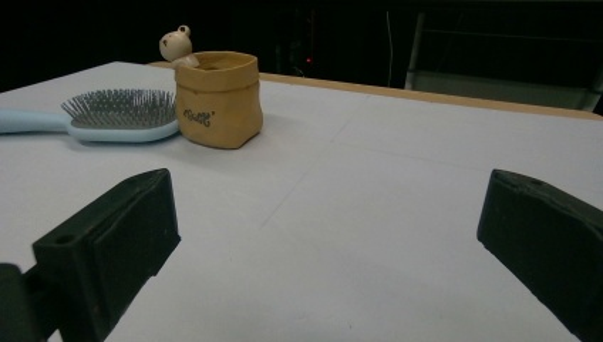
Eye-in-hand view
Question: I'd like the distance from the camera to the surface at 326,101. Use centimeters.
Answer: 40.6 cm.

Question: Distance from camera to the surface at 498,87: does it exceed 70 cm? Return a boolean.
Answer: True

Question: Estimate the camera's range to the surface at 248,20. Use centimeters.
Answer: 143.5 cm.

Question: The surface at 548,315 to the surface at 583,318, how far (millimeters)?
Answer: 114 mm.

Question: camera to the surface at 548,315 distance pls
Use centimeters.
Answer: 15.1 cm.

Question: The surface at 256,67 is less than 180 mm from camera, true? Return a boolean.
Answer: False

